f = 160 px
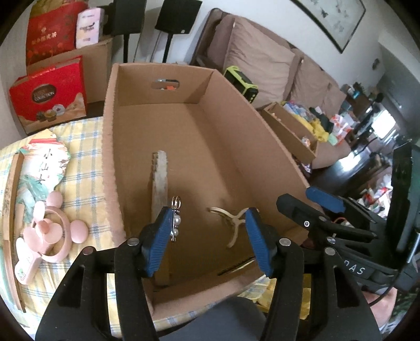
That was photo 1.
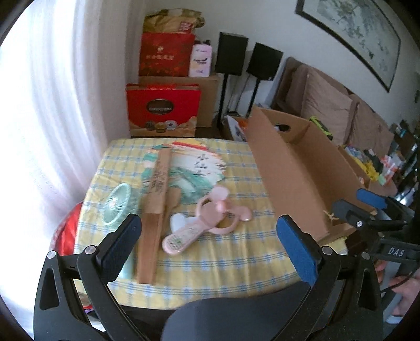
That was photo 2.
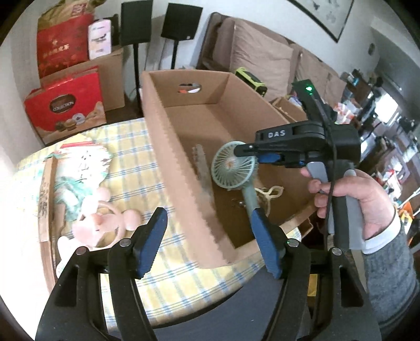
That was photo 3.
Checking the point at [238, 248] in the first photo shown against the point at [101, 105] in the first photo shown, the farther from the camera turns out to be the point at [101, 105] in the first photo shown.
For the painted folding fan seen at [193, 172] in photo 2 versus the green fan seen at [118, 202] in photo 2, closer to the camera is the green fan.
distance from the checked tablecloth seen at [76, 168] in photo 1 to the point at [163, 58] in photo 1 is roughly 33 in
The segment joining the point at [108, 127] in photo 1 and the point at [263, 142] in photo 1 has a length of 9 in.
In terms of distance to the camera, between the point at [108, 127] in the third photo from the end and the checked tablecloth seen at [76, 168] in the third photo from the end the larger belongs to the checked tablecloth seen at [76, 168] in the third photo from the end.
